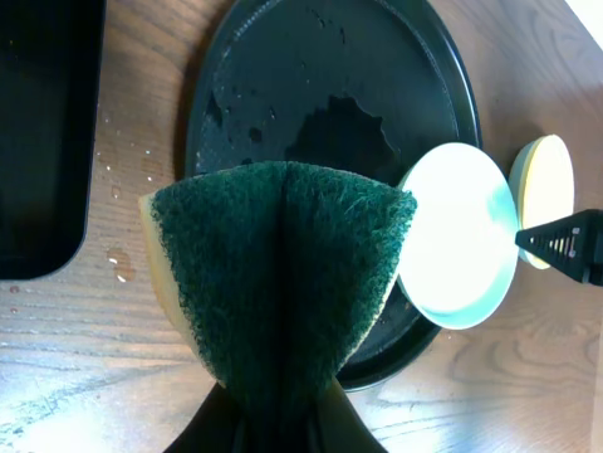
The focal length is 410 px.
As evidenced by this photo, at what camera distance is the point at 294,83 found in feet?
1.035

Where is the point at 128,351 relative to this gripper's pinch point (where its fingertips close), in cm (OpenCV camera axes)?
(-10.0, 4.3, 15.0)

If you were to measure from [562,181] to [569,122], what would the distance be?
0.517 feet

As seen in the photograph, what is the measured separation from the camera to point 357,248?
0.077 meters

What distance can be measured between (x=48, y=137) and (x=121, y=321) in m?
0.113

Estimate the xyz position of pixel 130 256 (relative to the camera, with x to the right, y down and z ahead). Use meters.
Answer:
(-0.105, 0.018, 0.243)

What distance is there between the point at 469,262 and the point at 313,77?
28.1 cm

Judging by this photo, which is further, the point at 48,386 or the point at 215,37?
the point at 215,37

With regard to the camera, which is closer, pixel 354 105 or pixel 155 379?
pixel 155 379

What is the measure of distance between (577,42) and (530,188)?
351 millimetres

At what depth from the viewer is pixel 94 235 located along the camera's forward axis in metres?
0.229

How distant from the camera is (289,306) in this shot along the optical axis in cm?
7.8

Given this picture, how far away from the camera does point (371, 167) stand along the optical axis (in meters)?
0.380

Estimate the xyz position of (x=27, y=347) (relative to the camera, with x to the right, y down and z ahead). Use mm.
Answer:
(-148, 65, 208)

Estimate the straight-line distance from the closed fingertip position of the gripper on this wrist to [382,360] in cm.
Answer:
32.9

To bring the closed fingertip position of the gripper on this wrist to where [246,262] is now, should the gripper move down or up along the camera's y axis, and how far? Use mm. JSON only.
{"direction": "up", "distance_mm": 27}

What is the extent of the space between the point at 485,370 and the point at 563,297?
283 mm

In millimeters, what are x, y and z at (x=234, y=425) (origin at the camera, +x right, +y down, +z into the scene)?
(-12, 35, 70)

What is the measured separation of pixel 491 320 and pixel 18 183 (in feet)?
1.836

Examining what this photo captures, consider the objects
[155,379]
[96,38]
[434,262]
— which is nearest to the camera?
[96,38]

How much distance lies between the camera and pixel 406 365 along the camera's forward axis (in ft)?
1.350

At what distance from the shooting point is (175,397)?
10.48 inches

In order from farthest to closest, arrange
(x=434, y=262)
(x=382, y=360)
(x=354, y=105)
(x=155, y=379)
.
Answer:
(x=434, y=262), (x=382, y=360), (x=354, y=105), (x=155, y=379)

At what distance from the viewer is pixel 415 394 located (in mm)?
452

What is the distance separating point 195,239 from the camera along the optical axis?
0.249ft

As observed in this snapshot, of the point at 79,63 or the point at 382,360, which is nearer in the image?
the point at 79,63

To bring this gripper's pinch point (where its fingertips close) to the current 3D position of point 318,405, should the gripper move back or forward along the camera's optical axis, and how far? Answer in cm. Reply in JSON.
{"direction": "back", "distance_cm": 2.0}
